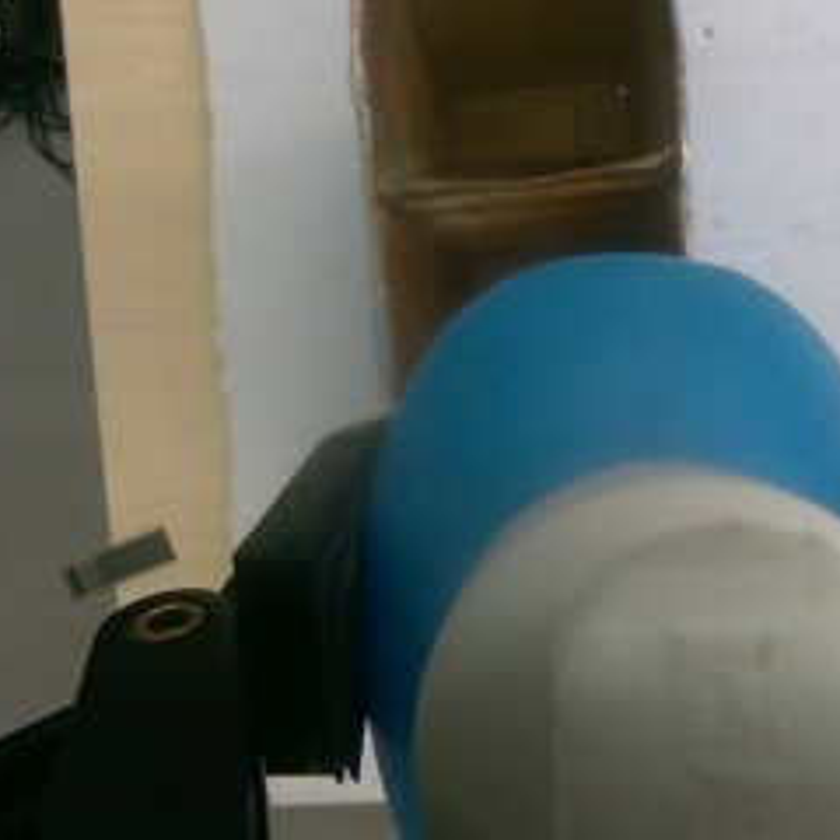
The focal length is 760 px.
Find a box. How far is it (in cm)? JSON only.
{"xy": [519, 92], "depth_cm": 40.8}
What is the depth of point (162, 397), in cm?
44.6
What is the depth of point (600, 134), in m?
0.408
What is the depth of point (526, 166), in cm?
41.0
